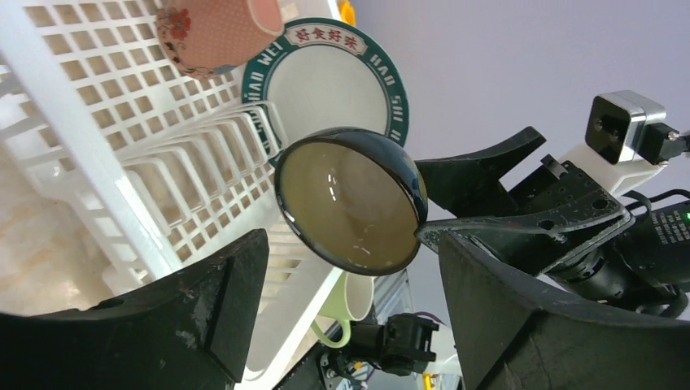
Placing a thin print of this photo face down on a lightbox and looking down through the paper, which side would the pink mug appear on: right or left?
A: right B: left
A
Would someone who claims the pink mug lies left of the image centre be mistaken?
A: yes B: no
B
